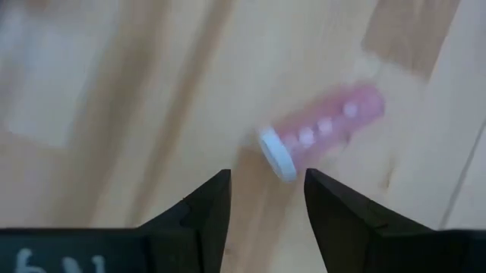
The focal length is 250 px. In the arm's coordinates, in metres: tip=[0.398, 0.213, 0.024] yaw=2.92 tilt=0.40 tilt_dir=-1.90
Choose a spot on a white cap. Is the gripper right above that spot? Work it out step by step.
White cap: pixel (277, 155)
Going straight down, the gripper lands at: (263, 173)
Error right in the image: about 0.006 m
Error up in the image: about 0.012 m
Image right, in the arm's axes = (cos(yaw), sin(yaw)) = (cos(2.92), sin(2.92)) = (-0.976, 0.220)
Image up, in the arm's axes = (-sin(yaw), cos(yaw)) = (-0.220, -0.976)
Move = error right * image right + error up * image up = 0.006 * (-0.976, 0.220) + 0.012 * (-0.220, -0.976) = (-0.008, -0.010) m
New position = tip + move = (0.398, 0.213) + (-0.008, -0.010) = (0.390, 0.203) m
Length of the move = sqrt((-0.008)^2 + (-0.010)^2) = 0.013 m
Lined up (within 0.02 m)? 0.013 < 0.02, so yes
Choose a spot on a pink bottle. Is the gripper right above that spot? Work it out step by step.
Pink bottle: pixel (316, 128)
Going straight down, the gripper lands at: (263, 173)
Error right in the image: about 0.030 m
Error up in the image: about 0.025 m
Image right, in the arm's axes = (cos(yaw), sin(yaw)) = (cos(2.92), sin(2.92)) = (-0.976, 0.220)
Image up, in the arm's axes = (-sin(yaw), cos(yaw)) = (-0.220, -0.976)
Move = error right * image right + error up * image up = 0.030 * (-0.976, 0.220) + 0.025 * (-0.220, -0.976) = (-0.035, -0.018) m
New position = tip + move = (0.398, 0.213) + (-0.035, -0.018) = (0.363, 0.195) m
Length of the move = sqrt((-0.035)^2 + (-0.018)^2) = 0.039 m
Lined up (within 0.02 m)? 0.039 >= 0.02, so no
